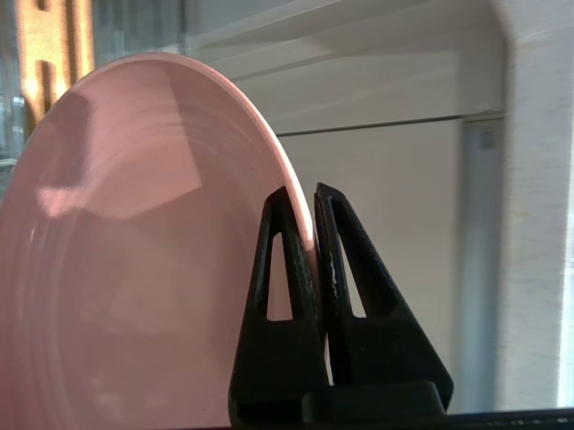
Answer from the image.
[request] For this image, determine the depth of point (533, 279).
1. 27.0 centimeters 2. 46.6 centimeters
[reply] 1. 27.0 centimeters
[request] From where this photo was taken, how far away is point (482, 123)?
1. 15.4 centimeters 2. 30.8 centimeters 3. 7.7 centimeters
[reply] 2. 30.8 centimeters
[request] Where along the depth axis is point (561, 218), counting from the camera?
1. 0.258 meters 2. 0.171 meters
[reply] 1. 0.258 meters
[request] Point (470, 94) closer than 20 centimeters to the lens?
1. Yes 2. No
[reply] 2. No
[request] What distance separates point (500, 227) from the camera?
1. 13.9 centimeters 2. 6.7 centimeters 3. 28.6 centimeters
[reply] 3. 28.6 centimeters
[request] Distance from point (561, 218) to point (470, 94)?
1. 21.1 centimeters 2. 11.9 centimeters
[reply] 2. 11.9 centimeters
